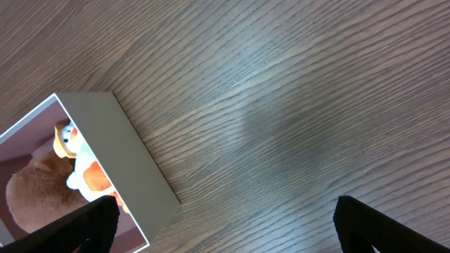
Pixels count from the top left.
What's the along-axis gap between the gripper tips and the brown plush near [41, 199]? It's 15.0 centimeters.
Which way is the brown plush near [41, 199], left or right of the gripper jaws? I'd say left.
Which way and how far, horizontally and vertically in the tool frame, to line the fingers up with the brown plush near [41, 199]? Move the gripper 23.3 centimeters to the left and 13.5 centimeters down.
